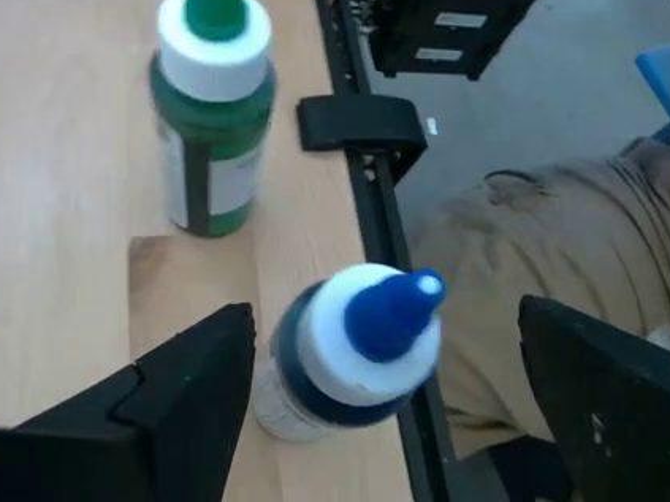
the green-capped bottle seen at column 211, row 65 lateral offset from jaws - Left: 3.8 centimetres
the blue-capped bottle seen at column 355, row 342 lateral position vs fingertips - Left: 0.7 centimetres
in-hand camera vertical offset from the tool axis to the green-capped bottle seen at column 211, row 65 - Up: 4.9 centimetres
remaining TCP advance to the green-capped bottle seen at column 211, row 65 - 2.0 centimetres
